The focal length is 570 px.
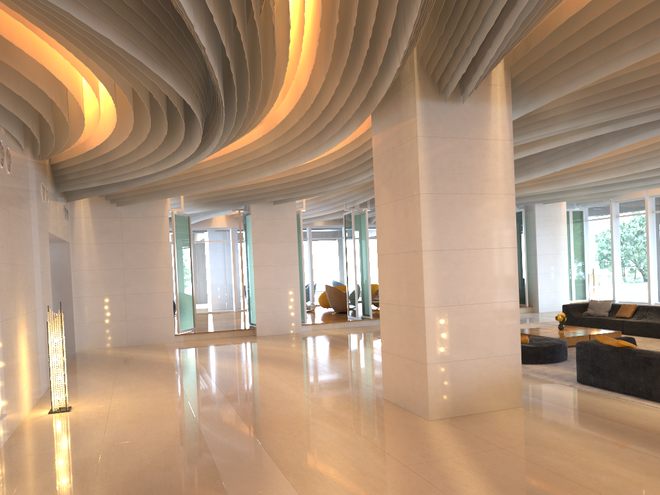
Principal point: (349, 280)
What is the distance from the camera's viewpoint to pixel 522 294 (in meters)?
18.9

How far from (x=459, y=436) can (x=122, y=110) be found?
690cm

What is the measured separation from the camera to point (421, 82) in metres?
6.24

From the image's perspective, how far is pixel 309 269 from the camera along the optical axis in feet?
78.0

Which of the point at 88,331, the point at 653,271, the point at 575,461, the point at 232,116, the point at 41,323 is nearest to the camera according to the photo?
the point at 575,461

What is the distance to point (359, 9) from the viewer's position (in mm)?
5515

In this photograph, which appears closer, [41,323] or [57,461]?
[57,461]

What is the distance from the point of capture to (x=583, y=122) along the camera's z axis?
7586 millimetres

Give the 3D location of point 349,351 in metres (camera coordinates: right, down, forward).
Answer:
(-0.02, 1.47, 11.80)

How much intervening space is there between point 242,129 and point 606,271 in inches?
594

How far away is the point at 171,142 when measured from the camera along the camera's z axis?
339 inches

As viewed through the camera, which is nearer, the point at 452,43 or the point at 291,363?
the point at 452,43

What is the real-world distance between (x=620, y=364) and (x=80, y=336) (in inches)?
479

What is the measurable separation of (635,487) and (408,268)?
3.23 meters

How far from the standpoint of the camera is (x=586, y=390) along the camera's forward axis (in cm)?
743

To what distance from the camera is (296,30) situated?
638 cm

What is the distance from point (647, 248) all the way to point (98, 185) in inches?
604

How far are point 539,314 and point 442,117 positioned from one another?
13041mm

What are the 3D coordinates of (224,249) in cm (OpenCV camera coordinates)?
(-494, -121, 2256)

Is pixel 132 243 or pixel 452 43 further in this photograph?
pixel 132 243

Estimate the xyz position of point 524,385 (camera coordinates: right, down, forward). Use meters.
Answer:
(2.41, 1.45, 7.86)

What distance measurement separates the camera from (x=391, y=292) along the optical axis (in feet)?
23.2

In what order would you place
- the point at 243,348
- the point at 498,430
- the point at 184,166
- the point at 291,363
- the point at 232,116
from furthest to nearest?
the point at 243,348
the point at 291,363
the point at 184,166
the point at 232,116
the point at 498,430
